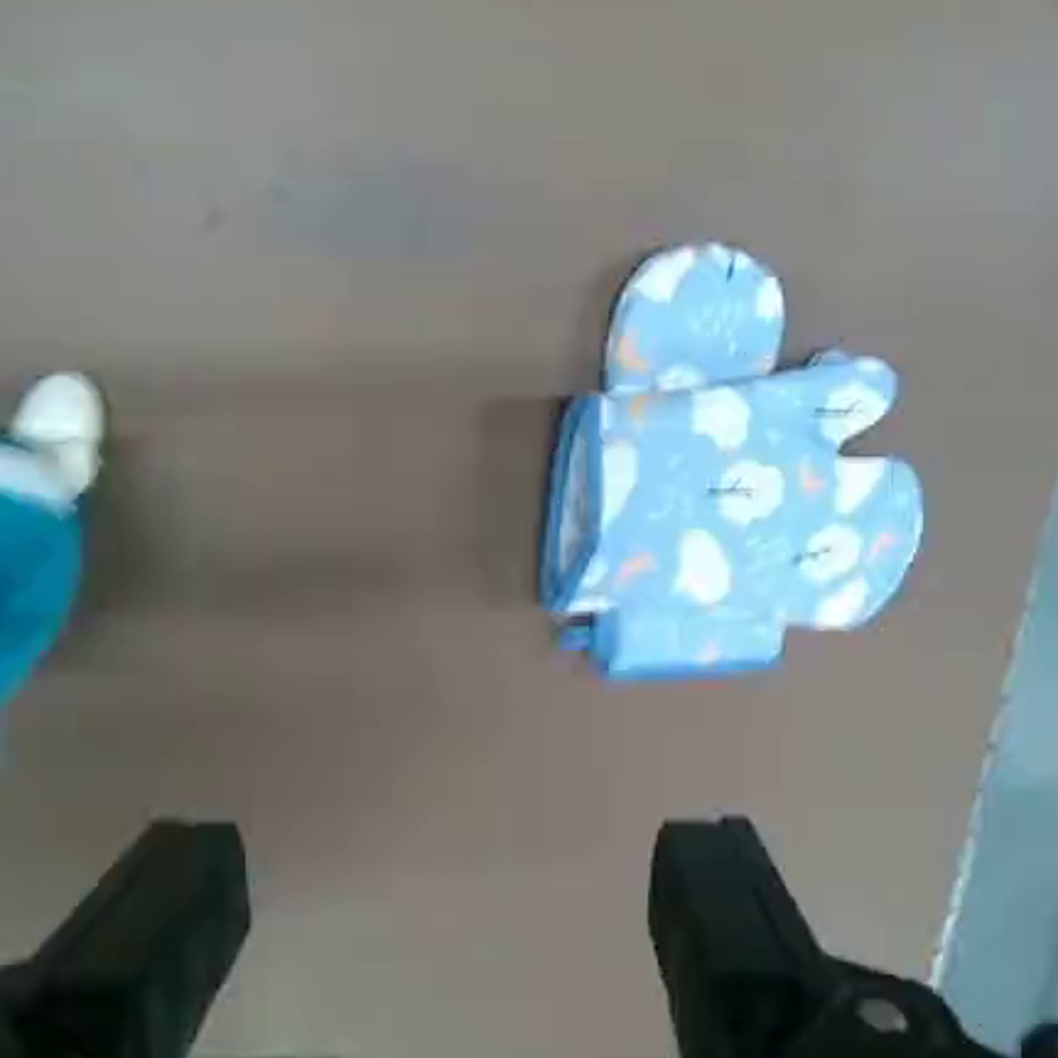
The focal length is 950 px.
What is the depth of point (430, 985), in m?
0.647
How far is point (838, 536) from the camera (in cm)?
59.0
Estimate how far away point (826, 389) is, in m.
0.552
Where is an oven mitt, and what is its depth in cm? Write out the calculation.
Position in the image: (715, 526)
Edge pixels: (731, 251), (731, 668)
Apparent size = 668 - 251 = 417 px
Actual size ≈ 26.0 cm
Distance from the camera = focal length * actual size / apparent size = 950 * 26.0 / 417 = 59.2 cm
